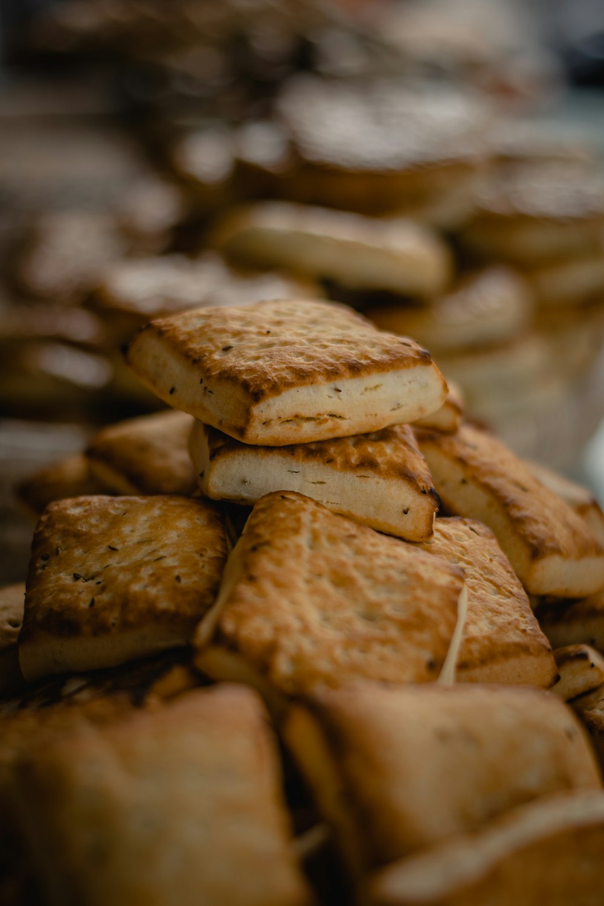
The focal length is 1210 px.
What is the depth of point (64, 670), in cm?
24.9
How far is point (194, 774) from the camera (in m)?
0.207
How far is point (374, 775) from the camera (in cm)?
20.7
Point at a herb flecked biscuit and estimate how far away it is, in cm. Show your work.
Position in the image: (287, 371)
Endpoints: (127, 358), (444, 385)
Apparent size = √((444 - 127)² + (385 - 358)²) = 318 px
True size ≈ 7.0 cm
Depth = focal length × true size / apparent size = 1210 × 7.0 / 318 = 26.6 cm
